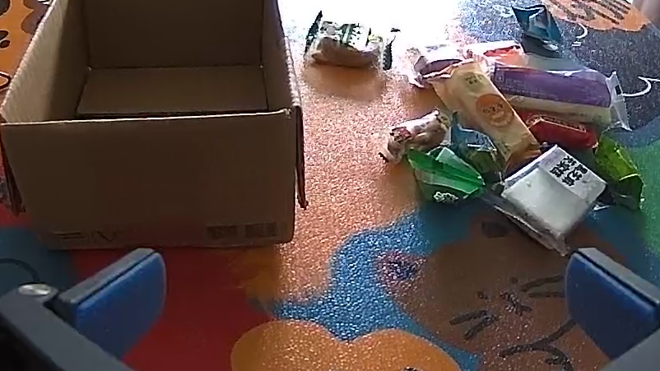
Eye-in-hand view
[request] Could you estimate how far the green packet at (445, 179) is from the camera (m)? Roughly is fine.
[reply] 0.37 m
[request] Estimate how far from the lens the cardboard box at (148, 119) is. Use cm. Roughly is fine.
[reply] 27 cm
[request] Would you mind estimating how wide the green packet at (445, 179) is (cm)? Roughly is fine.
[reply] 3 cm
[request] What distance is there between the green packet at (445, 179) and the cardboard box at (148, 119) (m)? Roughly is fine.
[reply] 0.18 m
